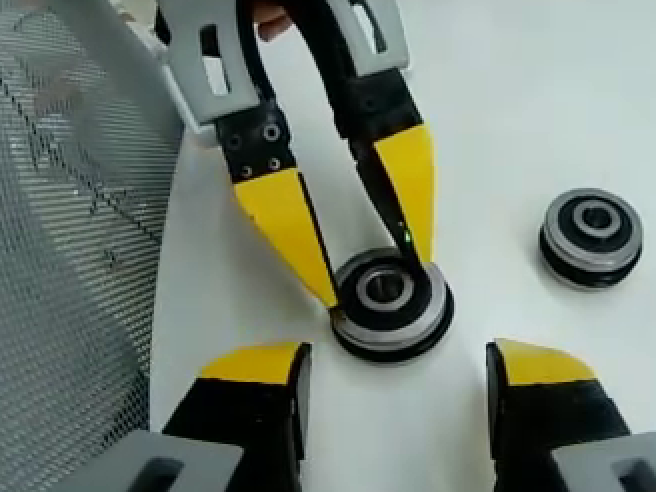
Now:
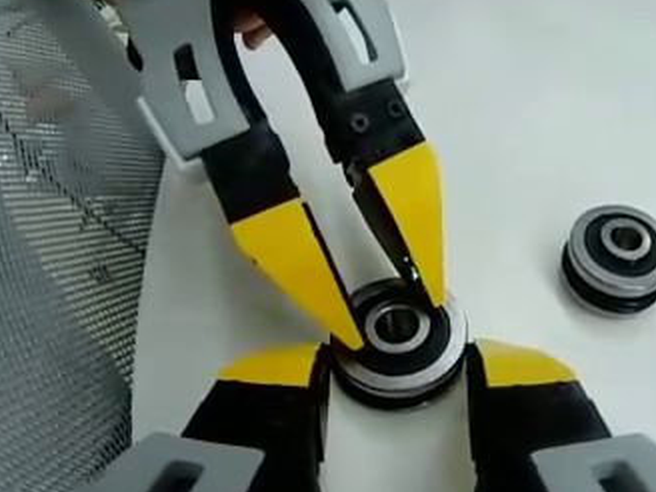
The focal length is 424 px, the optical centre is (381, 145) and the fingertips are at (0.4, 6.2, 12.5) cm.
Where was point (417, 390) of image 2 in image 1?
[400, 344]
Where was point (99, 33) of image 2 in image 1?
[111, 24]
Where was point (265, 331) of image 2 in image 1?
[269, 293]
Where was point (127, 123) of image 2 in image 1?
[138, 107]
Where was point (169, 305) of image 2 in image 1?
[186, 270]
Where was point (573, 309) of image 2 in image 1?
[548, 281]
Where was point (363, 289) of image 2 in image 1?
[358, 255]
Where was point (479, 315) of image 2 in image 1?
[460, 283]
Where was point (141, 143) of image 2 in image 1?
[150, 128]
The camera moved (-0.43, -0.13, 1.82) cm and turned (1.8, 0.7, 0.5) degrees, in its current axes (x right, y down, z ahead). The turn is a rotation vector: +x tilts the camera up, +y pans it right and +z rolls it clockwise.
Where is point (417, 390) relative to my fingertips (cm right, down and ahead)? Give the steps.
Match in image 1: (400, 344)
Lens distortion: too large to triangulate
Estimated depth ≈ 10.4 cm
Right of the camera ≈ 1.0 cm
Down from the camera ≈ 6.9 cm
From the fingertips = (right, down, depth) - fingertips = (1.0, 6.9, 10.4) - (0.4, 6.2, 12.5) = (0.6, 0.7, -2.1) cm
If I closed now, would that point be between the fingertips? yes
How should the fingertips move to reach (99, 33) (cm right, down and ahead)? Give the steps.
Match in image 1: (111, 24)
Lens distortion: too large to triangulate
Estimated depth ≈ 23.8 cm
Right of the camera ≈ -19.6 cm
Down from the camera ≈ -7.8 cm
From the fingertips = (right, down, depth) - fingertips = (-19.6, -7.8, 23.8) - (0.4, 6.2, 12.5) = (-20.0, -14.0, 11.3) cm
If I closed now, would that point be between the fingertips? no
